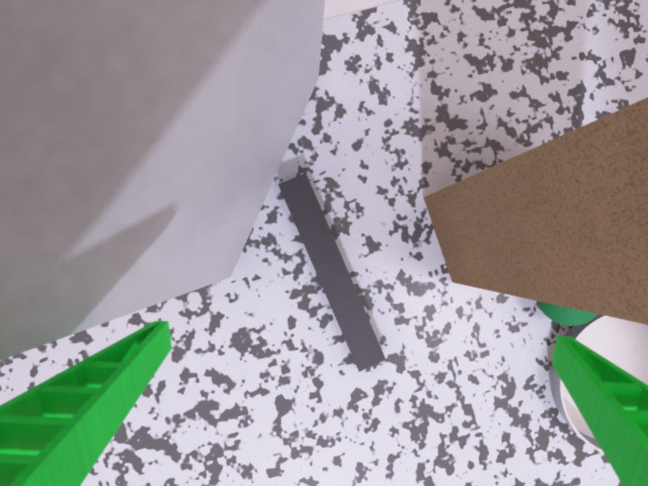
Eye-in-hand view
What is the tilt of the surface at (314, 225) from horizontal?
0 deg
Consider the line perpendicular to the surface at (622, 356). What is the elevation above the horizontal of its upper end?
90 deg
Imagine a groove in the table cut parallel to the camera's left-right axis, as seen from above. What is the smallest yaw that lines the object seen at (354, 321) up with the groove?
67 deg
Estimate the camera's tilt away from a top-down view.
3 deg
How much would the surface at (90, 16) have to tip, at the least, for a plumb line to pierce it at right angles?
90 deg
